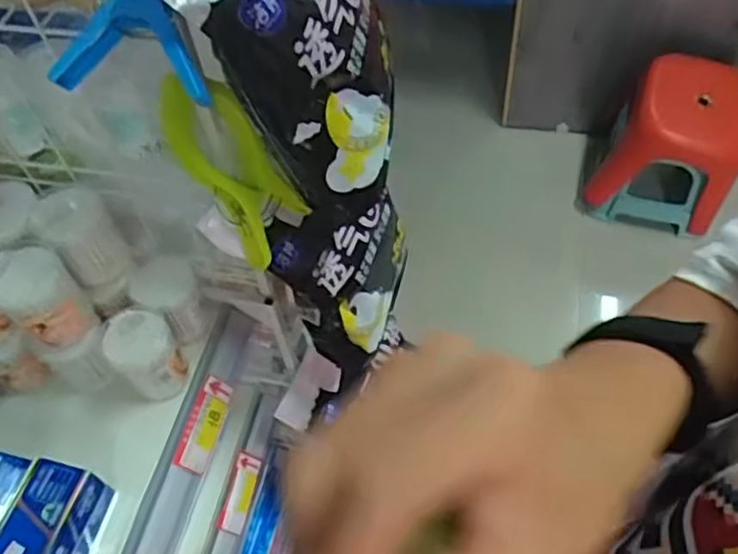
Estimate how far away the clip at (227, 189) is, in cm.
49.7
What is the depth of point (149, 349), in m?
0.569
